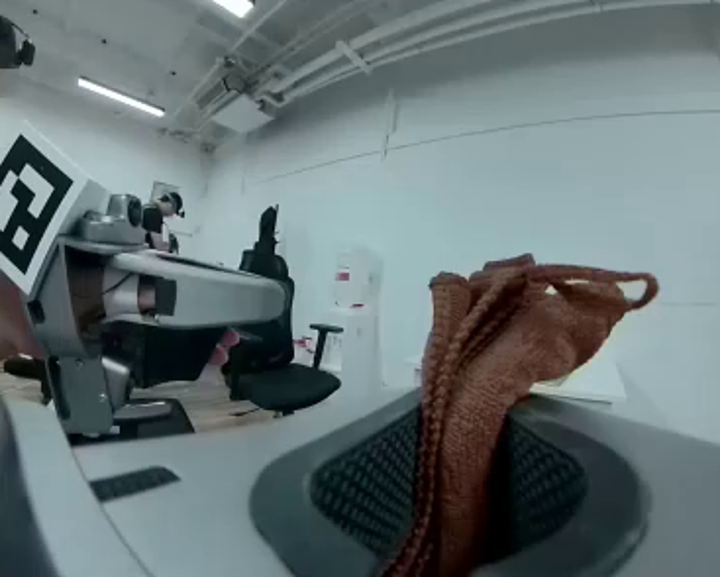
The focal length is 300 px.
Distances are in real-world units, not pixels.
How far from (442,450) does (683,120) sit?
204.9cm

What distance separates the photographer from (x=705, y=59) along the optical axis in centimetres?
62.3

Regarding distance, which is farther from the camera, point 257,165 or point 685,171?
point 257,165

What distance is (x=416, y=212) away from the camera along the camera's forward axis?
6.828ft

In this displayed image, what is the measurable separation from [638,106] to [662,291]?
1.113 meters

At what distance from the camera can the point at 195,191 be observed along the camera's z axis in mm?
5450

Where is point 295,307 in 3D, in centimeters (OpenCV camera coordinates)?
(-63.1, 18.3, 304.0)

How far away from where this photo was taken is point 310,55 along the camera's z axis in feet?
8.879

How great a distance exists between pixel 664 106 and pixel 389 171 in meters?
2.019

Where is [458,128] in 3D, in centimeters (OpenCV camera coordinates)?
(65.4, -116.2, 186.9)

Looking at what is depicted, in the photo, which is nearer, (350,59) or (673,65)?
(673,65)

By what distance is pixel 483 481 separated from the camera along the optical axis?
0.271 ft

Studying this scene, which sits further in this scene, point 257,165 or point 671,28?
point 257,165

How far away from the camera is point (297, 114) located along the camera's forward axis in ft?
11.515

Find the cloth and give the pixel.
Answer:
(477, 397)

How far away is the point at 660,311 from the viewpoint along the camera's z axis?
0.973 m

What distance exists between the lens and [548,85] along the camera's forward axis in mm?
1389

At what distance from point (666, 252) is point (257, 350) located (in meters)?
2.363
